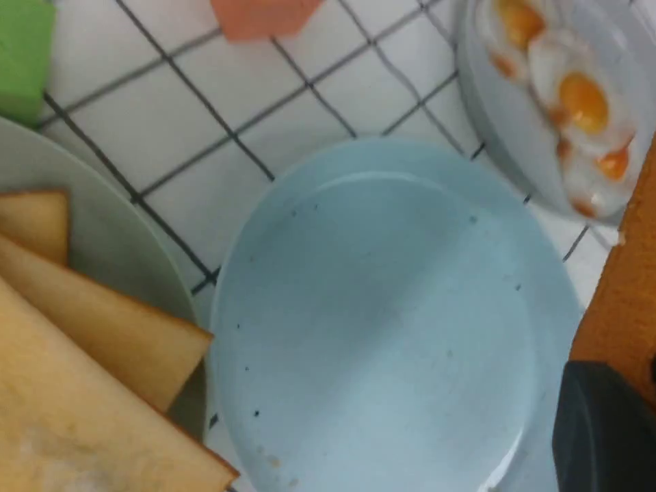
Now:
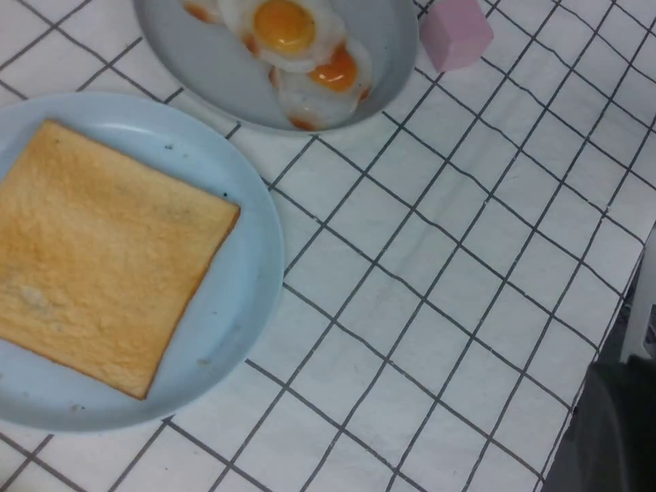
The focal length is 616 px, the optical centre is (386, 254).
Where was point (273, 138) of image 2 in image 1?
[556, 218]
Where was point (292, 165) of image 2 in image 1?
[571, 253]
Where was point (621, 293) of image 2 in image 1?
out of view
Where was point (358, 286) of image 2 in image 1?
hidden
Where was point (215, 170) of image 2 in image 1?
[515, 251]
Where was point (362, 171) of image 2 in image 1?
hidden
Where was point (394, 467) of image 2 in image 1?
out of view
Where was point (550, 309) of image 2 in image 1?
out of view
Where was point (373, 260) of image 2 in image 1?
hidden
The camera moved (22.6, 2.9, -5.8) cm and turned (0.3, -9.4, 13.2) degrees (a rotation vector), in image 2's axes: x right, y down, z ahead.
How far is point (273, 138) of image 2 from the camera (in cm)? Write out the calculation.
Same point in image 1: (556, 218)
Lens distortion: small
Without the rotation = (556, 218) rotated by (-0.3, 9.4, -13.2) degrees = (656, 167)
Disparity in x = 656 - 273 = 383 px
Pixels from centre = 656 - 386 = 270 px
Depth = (focal length * move right - pixels from centre * move ahead) / disparity = (616 * 22.6 - 270 * (-5.8)) / 383 = (13921.6 - (-1566)) / 383 = 15487.6 / 383 = 40.4 cm
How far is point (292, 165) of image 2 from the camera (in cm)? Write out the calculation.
Same point in image 1: (571, 253)
Lens distortion: small
Without the rotation = (571, 253) rotated by (-0.3, 9.4, -13.2) degrees = (682, 199)
Disparity in x = 682 - 292 = 390 px
Pixels from centre = 682 - 386 = 296 px
Depth = (focal length * move right - pixels from centre * move ahead) / disparity = (616 * 22.6 - 296 * (-5.8)) / 390 = (13921.6 - (-1716.8)) / 390 = 15638.4 / 390 = 40.1 cm
